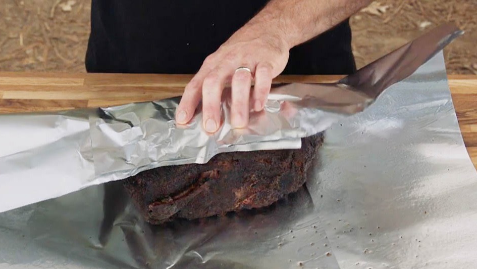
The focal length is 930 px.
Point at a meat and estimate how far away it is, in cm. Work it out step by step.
Location: (222, 182)
Edge pixels: (134, 201), (311, 164)
Apparent size = √((311 - 134)² + (201 - 164)²) = 181 px
Real size ≈ 23.0 cm
Depth = focal length · real size / apparent size = 930 · 23.0 / 181 = 118.2 cm
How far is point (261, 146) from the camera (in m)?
1.138
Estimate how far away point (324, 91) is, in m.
1.217
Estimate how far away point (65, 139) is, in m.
1.126
